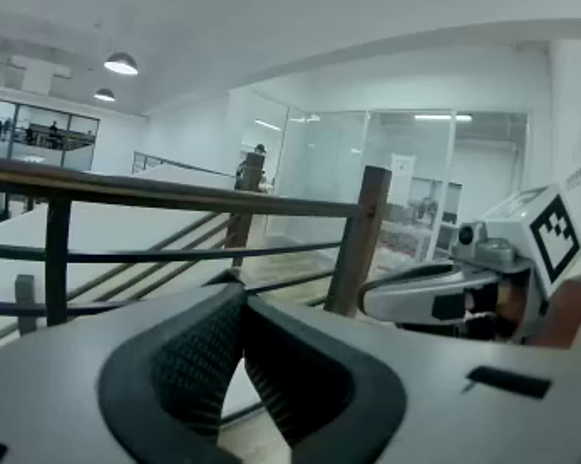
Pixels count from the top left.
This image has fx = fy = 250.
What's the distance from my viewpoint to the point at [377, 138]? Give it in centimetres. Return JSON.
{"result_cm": 344.8}
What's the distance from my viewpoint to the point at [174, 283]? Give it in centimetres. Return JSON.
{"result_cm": 224.3}
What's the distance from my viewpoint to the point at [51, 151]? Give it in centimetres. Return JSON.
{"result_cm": 399.5}
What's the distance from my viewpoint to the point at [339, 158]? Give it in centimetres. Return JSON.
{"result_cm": 380.8}
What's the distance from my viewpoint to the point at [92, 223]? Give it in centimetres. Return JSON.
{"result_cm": 178.0}
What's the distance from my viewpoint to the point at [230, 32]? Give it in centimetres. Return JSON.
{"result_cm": 248.8}
